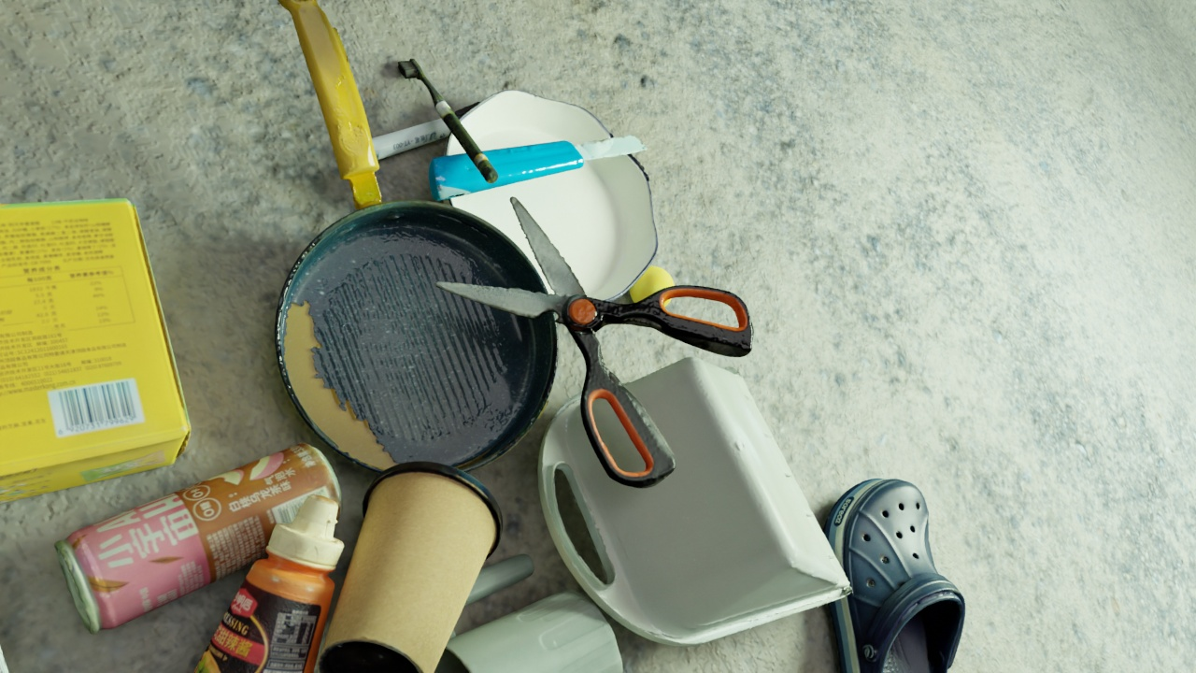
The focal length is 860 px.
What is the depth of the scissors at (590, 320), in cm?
59.9
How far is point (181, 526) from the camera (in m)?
0.477
